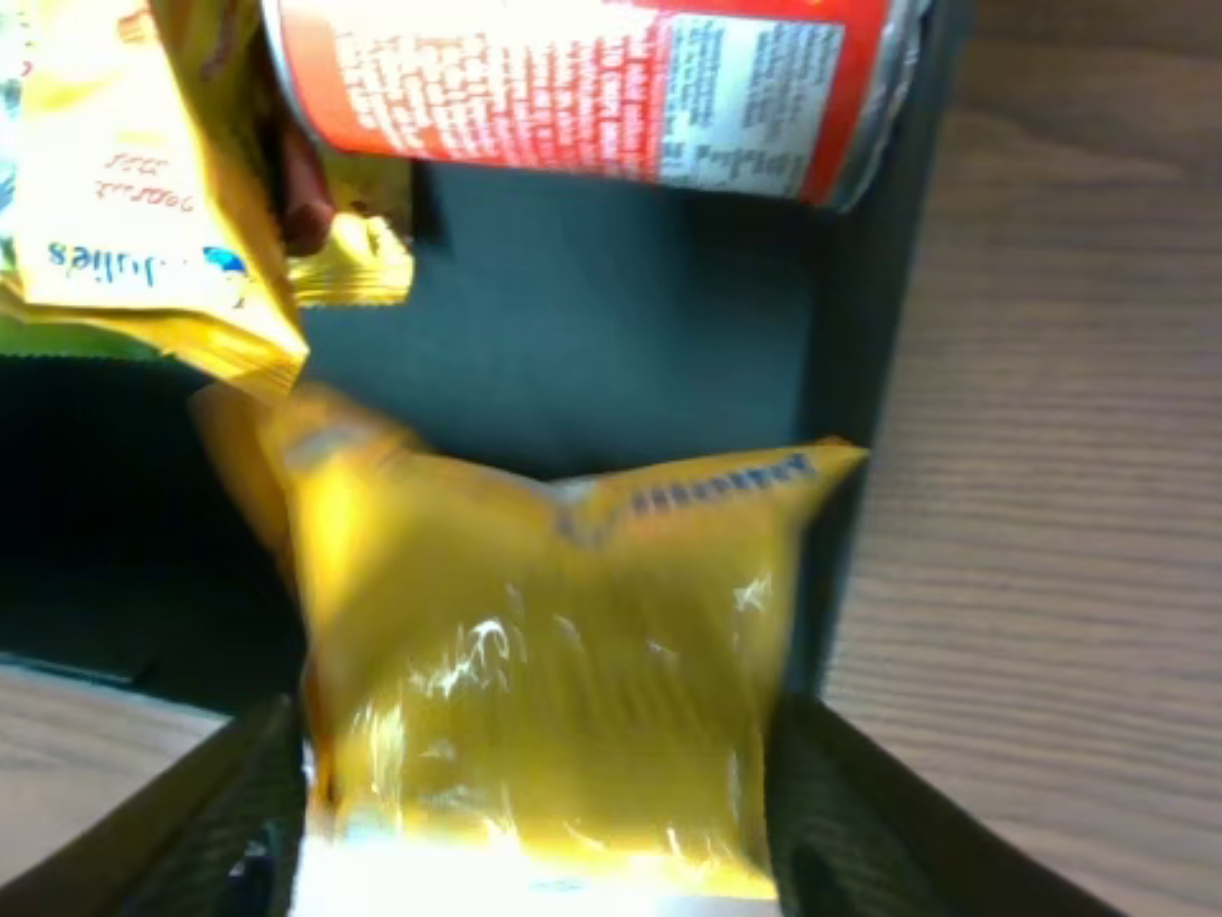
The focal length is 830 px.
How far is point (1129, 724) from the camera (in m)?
0.191
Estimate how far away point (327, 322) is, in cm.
21.0
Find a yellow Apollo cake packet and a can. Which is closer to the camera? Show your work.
Yellow Apollo cake packet: at (594, 811), depth ≈ 8.4 cm
Can: at (691, 92), depth ≈ 13.0 cm
Compare the depths: 8.4 < 13.0
Closer: yellow Apollo cake packet
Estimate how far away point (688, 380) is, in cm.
19.4
